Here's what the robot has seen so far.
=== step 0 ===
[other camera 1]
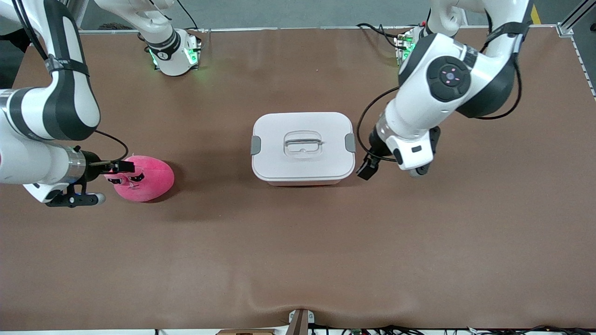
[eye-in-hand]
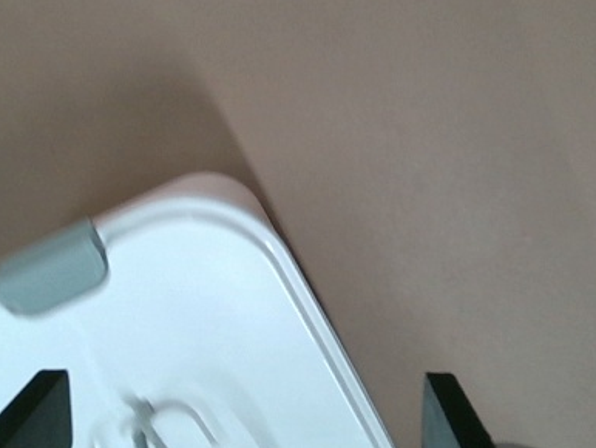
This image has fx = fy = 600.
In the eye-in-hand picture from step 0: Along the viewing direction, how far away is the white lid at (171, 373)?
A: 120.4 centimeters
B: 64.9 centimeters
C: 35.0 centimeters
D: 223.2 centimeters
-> C
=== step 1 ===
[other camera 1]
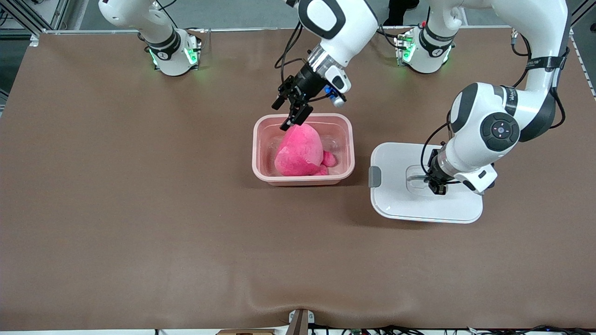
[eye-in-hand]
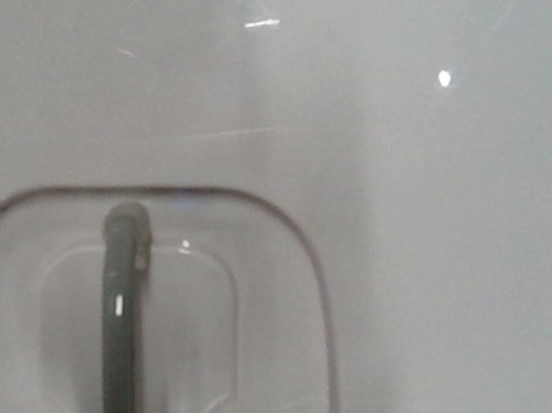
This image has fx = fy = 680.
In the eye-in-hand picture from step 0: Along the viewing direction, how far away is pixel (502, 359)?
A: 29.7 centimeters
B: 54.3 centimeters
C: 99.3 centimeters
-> B
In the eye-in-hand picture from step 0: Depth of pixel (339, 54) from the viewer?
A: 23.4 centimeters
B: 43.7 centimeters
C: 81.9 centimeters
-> B
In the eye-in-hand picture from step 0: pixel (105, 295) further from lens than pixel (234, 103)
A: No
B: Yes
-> A
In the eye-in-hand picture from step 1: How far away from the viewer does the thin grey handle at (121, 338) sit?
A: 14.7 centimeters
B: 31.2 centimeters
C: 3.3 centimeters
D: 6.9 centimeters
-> A
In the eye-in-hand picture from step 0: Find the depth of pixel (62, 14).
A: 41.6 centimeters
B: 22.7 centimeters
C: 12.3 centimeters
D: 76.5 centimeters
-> A
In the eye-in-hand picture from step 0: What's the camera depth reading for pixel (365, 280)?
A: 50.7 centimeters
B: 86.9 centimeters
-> A
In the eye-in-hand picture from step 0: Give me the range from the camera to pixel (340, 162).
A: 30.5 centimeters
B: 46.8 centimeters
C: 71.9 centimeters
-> B
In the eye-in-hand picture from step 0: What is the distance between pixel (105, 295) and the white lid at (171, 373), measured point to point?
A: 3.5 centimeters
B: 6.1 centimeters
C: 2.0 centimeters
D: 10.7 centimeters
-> B
